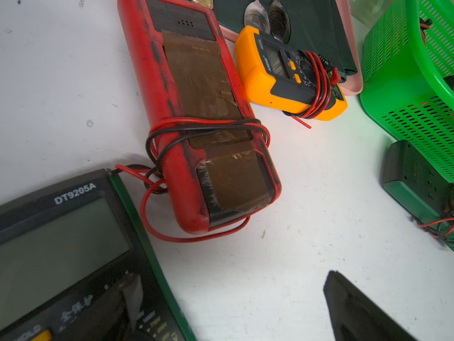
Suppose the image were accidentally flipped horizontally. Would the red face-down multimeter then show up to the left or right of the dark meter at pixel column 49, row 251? Left
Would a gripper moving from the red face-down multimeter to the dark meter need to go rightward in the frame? No
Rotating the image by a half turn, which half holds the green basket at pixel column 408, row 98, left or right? Left
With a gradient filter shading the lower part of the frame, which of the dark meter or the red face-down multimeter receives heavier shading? The dark meter
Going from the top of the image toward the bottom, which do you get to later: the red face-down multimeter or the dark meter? The dark meter
